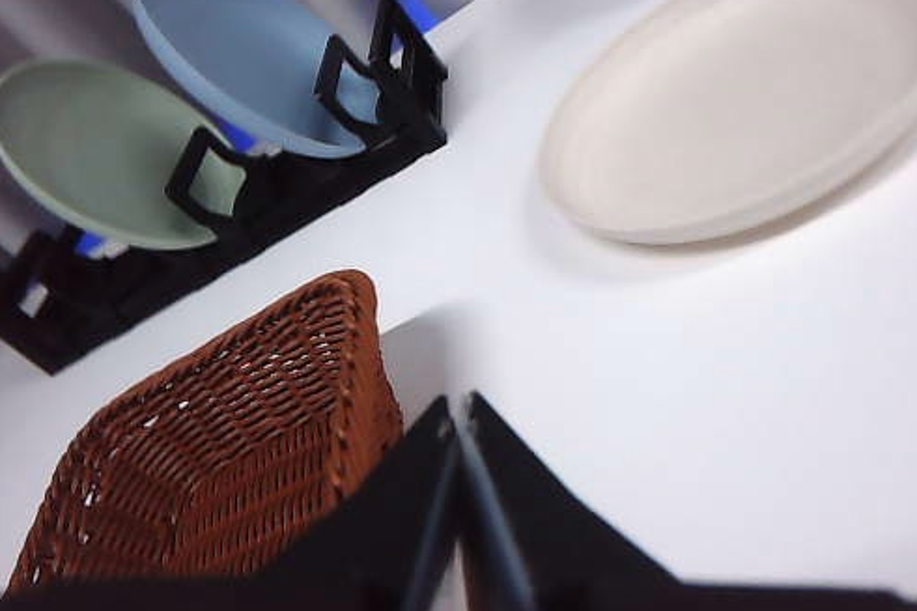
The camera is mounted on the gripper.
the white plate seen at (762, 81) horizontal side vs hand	Right
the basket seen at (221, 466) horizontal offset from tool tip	Left: 12.4 cm
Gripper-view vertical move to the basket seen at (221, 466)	Down
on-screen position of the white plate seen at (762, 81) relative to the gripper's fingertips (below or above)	Above
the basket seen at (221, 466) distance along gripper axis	25.6 cm
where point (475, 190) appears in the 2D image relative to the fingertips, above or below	Above
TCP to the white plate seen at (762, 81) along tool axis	29.8 cm
